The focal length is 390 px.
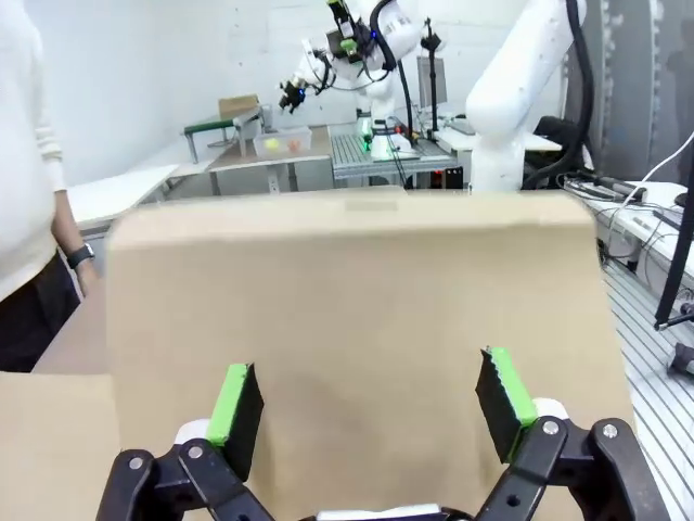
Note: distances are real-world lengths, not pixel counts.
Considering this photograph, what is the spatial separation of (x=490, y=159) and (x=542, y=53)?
0.235 m

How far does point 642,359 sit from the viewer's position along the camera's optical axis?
51.2 centimetres

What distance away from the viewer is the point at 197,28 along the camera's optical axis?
261.7 centimetres

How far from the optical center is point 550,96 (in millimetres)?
3109

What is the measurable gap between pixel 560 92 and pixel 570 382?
12.745ft

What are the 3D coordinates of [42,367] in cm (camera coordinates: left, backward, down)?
(39.0, -38.4, 13.0)

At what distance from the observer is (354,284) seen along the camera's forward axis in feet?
0.511

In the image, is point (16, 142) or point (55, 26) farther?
point (55, 26)

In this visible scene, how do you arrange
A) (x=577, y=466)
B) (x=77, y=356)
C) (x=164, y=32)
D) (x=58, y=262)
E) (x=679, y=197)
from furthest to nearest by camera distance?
(x=164, y=32), (x=679, y=197), (x=58, y=262), (x=77, y=356), (x=577, y=466)

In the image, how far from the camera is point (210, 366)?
154 mm

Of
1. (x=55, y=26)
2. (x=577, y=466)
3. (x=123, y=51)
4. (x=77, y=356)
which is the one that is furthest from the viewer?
(x=123, y=51)

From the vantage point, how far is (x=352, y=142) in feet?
7.014

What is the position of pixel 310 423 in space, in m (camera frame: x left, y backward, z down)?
(0.014, -0.146, 0.062)

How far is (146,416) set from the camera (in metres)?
0.147

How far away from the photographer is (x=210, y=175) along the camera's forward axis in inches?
98.23

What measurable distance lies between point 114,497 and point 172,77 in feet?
11.355

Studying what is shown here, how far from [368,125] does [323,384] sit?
2.183 meters

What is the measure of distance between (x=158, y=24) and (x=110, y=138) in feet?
3.902

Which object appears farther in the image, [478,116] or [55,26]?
[55,26]

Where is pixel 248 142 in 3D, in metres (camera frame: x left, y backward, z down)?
(0.526, -1.996, -0.661)

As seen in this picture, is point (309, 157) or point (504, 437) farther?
point (309, 157)

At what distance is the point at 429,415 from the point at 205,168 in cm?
175.0

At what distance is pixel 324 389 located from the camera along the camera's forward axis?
14.8cm
